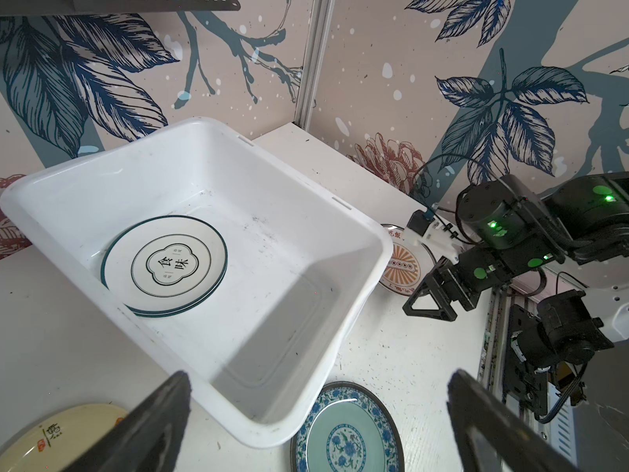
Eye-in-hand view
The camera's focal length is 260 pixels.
How far is the plastic bin at (289, 286) from the quatrefoil plates at (166, 266)? In cm, please. A rough figure will do. -> 21
What depth does the camera see the quatrefoil plates at (166, 266) at? In cm, please. A rough figure will do. -> 44
In terms of distance to the camera, which is greater: the pale yellow plate at (56, 441) or the point at (337, 61)? -> point at (337, 61)
Please report the distance between the lens and the point at (223, 440). In cm, please. A rough figure will do. -> 34
depth of the plastic bin at (289, 286)
In cm, please. A rough figure will do. -> 49
